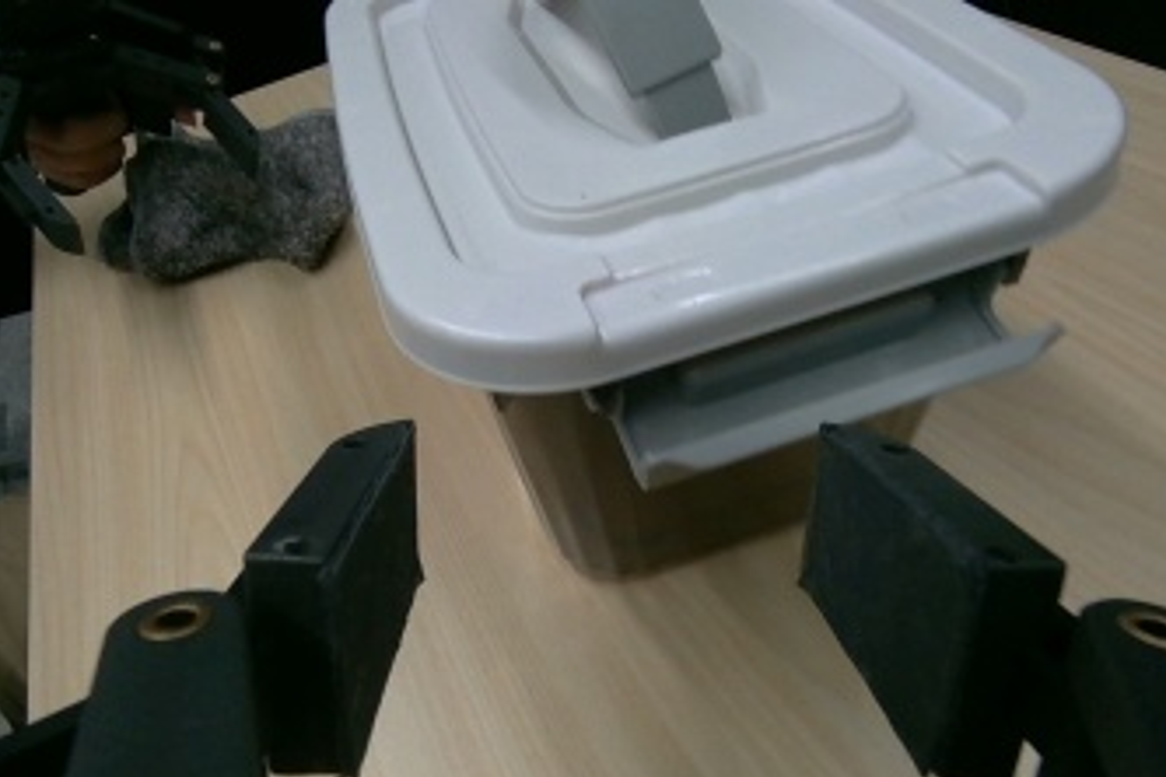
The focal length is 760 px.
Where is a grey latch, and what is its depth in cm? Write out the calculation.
Pixel: (828, 376)
Edge pixels: (622, 439), (995, 320)
Size in the image = sqrt((995 - 622)^2 + (439 - 320)^2) = 392 px
True size: about 8.7 cm
Distance from the camera = focal length * true size / size in the image = 760 * 8.7 / 392 = 16.9 cm
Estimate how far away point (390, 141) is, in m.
0.201
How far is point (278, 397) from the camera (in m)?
0.346
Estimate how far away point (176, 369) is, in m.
0.372
